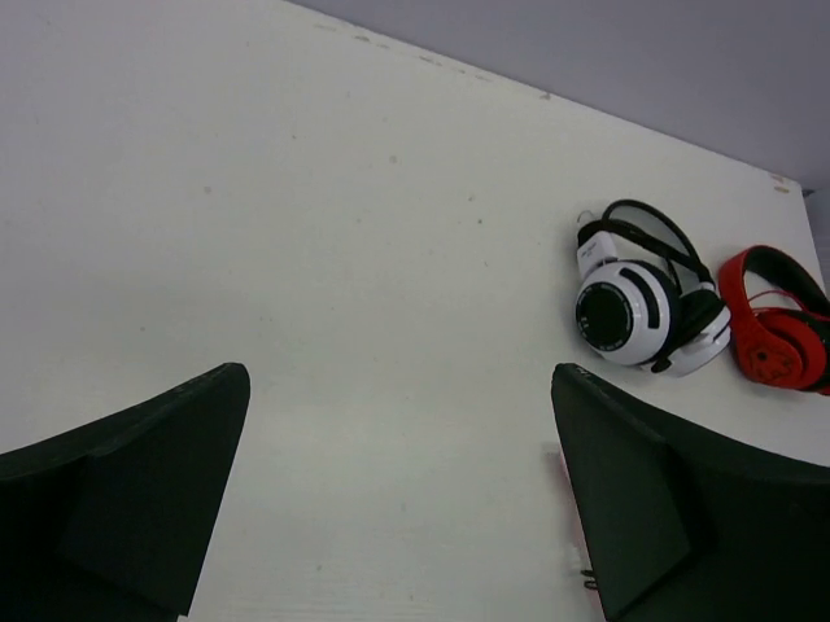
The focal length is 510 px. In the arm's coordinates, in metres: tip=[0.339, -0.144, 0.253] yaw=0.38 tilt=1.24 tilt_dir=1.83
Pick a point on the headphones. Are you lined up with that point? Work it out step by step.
Headphones: pixel (638, 318)
Spot straight below the gripper: (297, 449)
Error right in the image ≈ 0.273 m
Error up in the image ≈ 0.109 m
Image right, in the arm's axes = (cos(yaw), sin(yaw)) = (cos(0.38), sin(0.38)) = (0.929, 0.371)
Image up, in the arm's axes = (-sin(yaw), cos(yaw)) = (-0.371, 0.929)
Move = error right × image right + error up × image up = 0.273 × (0.929, 0.371) + 0.109 × (-0.371, 0.929) = (0.213, 0.203) m
New position = tip + move = (0.339, -0.144) + (0.213, 0.203) = (0.552, 0.059) m
Length of the move = √(0.213² + 0.203²) = 0.294 m
Lined up (within 0.02 m)? 0.294 ≥ 0.02, so no
